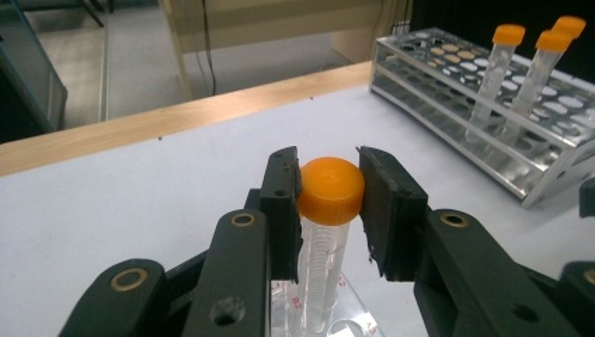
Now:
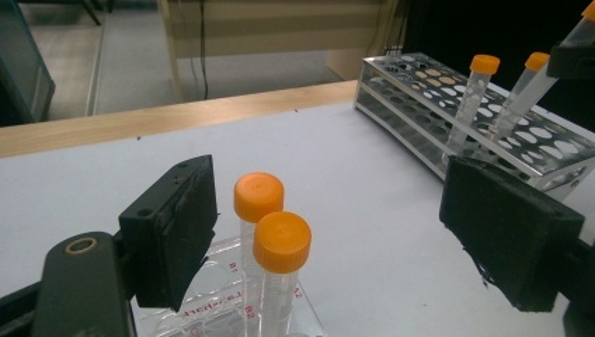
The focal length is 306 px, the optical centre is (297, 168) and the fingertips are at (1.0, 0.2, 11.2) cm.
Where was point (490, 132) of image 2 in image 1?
[516, 106]
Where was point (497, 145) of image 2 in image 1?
[524, 118]
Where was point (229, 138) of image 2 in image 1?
[249, 131]
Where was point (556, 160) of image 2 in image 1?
[589, 130]
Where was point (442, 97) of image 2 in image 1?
[462, 73]
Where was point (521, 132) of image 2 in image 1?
[549, 103]
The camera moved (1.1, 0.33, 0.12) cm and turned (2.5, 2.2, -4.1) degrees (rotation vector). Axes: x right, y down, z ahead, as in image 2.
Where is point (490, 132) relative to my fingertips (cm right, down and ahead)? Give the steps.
Match in image 1: (516, 106)
Lens distortion: small
Without the rotation = (516, 106) rotated by (-2.5, -2.2, 4.1) degrees = (501, 136)
Parallax in x = 501 - 490 = 11 px
Pixels from centre = 501 - 297 = 204 px
Depth = (focal length * move right - pixels from centre * move ahead) / parallax = (306 * 1.1 - 204 * 0.12) / 11 = (336.6 - 24.48) / 11 = 312.12 / 11 = 28.4 cm
Right of the camera ~ 18.1 cm
Down from the camera ~ -3.4 cm
From the fingertips = (right, down, depth) - fingertips = (18.1, -3.4, 28.4) - (1.0, 0.2, 11.2) = (17.1, -3.6, 17.2) cm
Between the fingers? no
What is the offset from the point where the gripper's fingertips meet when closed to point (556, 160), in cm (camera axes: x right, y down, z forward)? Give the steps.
Match in image 1: (589, 130)
Lens distortion: small
Without the rotation = (589, 130) rotated by (-2.5, -2.2, 4.1) degrees = (568, 164)
Parallax in x = 568 - 556 = 12 px
Pixels from centre = 568 - 297 = 271 px
Depth = (focal length * move right - pixels from centre * move ahead) / parallax = (306 * 1.1 - 271 * 0.12) / 12 = (336.6 - 32.52) / 12 = 304.08 / 12 = 25.3 cm
Right of the camera ~ 21.7 cm
Down from the camera ~ -0.7 cm
From the fingertips = (right, down, depth) - fingertips = (21.7, -0.7, 25.3) - (1.0, 0.2, 11.2) = (20.7, -0.9, 14.1) cm
Between the fingers? no
